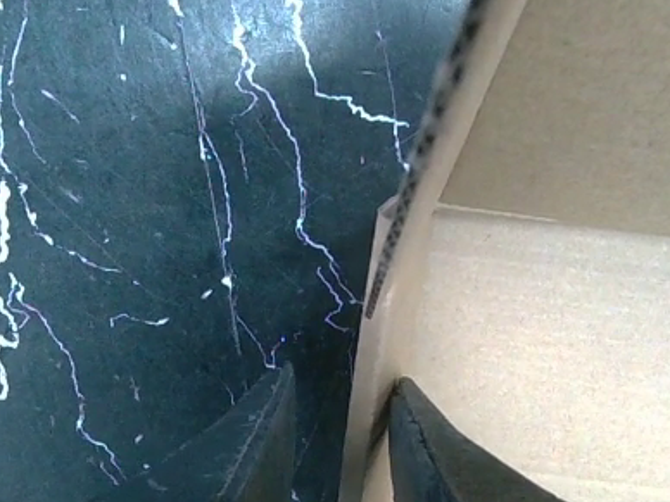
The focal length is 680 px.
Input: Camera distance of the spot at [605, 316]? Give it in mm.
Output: About 156mm from the camera.
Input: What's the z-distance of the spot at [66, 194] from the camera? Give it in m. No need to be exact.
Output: Roughly 0.15m from the viewpoint.
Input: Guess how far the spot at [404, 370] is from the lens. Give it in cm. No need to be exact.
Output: Maybe 16cm.
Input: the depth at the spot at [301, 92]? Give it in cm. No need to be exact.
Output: 14cm or so.
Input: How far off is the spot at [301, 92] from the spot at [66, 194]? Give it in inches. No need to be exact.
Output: Estimated: 2in.
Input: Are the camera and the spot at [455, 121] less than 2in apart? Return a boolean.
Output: False
